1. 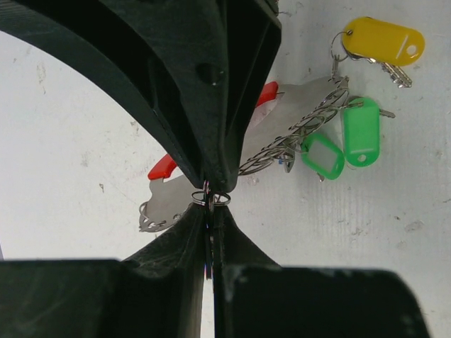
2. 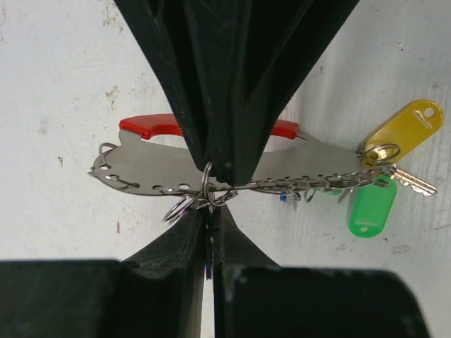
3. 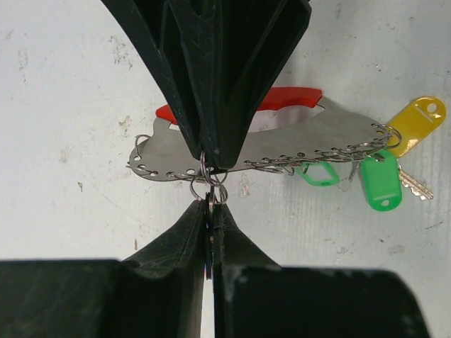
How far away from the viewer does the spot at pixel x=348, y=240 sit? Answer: 9.2 inches
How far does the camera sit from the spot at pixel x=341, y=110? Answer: 8.7 inches
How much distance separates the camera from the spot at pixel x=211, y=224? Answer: 4.9 inches
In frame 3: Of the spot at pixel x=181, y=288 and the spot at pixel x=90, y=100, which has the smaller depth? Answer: the spot at pixel x=181, y=288
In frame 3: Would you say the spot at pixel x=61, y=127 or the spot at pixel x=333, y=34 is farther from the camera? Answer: the spot at pixel x=61, y=127
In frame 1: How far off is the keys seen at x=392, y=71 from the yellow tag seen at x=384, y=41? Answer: 0.8 inches
